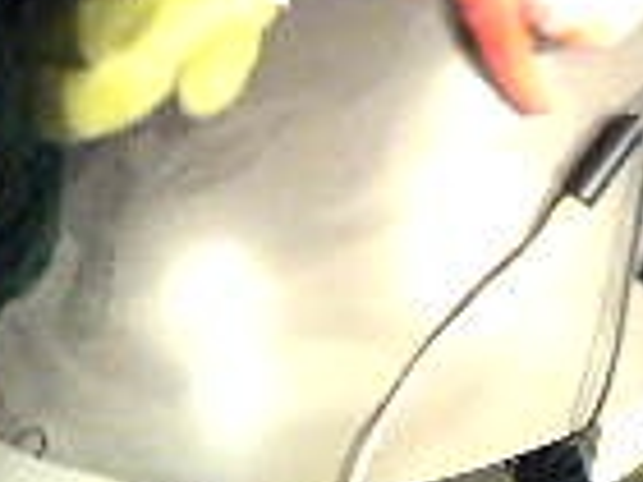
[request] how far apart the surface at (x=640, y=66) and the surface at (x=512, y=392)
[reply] 9.6in
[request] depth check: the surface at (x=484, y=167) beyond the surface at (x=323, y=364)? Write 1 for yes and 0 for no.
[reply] 0
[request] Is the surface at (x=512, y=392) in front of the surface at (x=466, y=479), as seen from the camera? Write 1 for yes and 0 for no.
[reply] 1
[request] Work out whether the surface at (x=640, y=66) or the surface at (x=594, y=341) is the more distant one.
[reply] the surface at (x=594, y=341)
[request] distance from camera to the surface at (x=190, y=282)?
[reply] 6.6in
